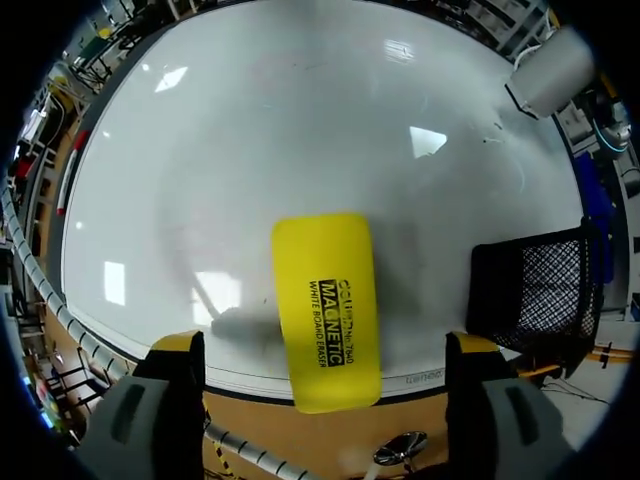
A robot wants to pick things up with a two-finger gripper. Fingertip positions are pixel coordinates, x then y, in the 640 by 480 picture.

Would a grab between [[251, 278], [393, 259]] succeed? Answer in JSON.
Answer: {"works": true}

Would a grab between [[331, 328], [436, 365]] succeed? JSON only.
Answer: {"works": false, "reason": "finger_hits_object"}

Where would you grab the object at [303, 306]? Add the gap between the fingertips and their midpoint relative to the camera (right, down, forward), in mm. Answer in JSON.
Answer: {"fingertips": [[267, 322], [387, 308]], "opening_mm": 72, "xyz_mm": [2, 42, 118]}

